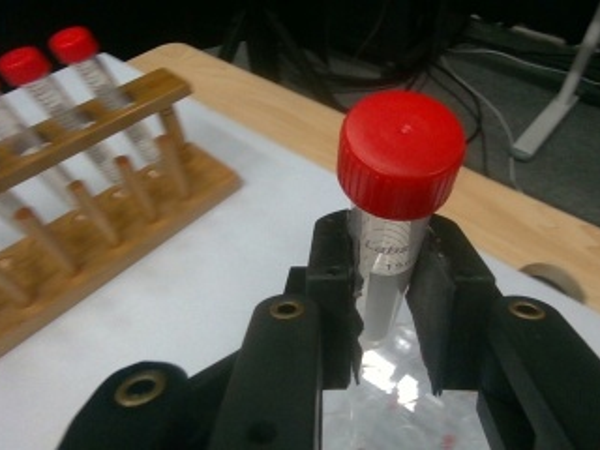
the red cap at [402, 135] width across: 16 mm.
